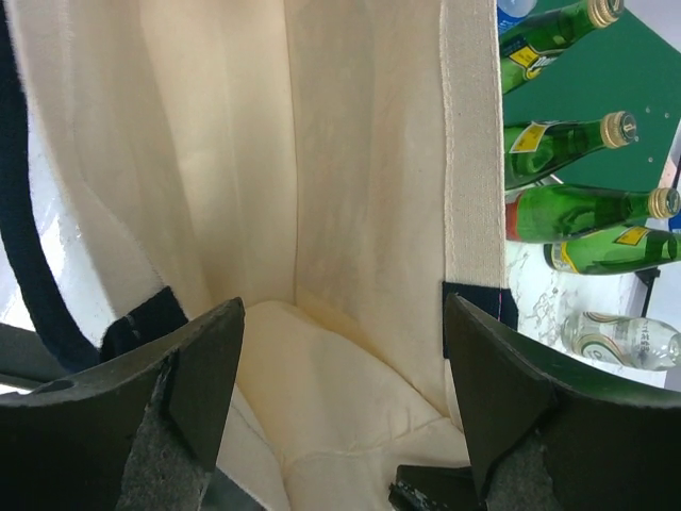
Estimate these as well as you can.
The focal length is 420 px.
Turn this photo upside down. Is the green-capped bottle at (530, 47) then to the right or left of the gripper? left
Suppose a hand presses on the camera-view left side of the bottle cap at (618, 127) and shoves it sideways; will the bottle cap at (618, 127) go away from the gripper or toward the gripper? away from the gripper
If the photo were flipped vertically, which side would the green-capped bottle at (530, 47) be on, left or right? right
